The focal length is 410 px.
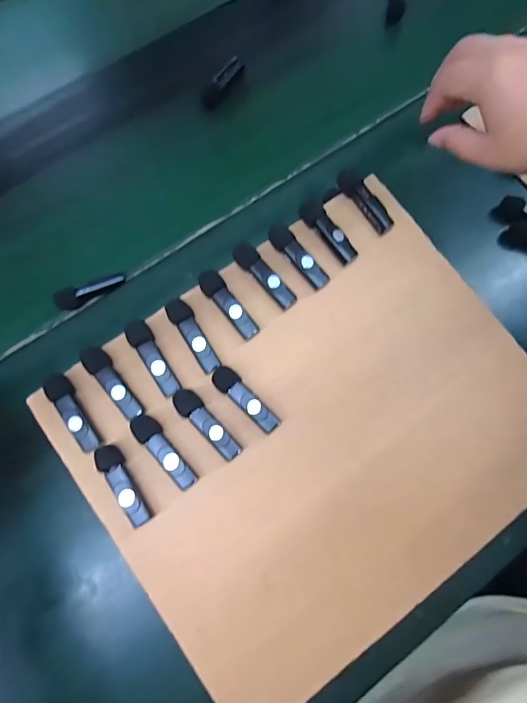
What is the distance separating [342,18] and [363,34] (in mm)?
41

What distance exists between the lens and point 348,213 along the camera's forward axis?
0.363m

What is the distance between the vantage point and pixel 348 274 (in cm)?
34.5

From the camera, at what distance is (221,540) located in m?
0.296

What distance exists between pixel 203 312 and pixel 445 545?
0.852ft

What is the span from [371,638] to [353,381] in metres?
0.188

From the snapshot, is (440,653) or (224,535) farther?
(440,653)

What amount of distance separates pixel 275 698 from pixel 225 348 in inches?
9.95

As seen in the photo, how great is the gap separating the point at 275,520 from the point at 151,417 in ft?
0.405

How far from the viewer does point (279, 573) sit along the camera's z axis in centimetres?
29.2

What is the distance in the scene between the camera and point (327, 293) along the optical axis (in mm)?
341

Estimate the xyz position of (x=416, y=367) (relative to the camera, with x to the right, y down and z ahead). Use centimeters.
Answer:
(12.8, 1.3, 33.2)

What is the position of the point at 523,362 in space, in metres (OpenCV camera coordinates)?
(0.219, 0.009, 0.331)

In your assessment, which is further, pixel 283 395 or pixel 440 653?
pixel 440 653

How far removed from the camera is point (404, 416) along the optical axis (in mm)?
324

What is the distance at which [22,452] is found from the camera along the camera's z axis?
1.263 feet

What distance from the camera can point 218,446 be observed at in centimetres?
30.3

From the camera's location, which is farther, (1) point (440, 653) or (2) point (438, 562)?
(1) point (440, 653)

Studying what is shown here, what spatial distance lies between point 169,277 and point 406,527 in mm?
309

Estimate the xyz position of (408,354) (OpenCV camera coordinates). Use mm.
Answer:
(121, 3, 334)

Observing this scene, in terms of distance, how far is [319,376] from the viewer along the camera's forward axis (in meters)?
0.334
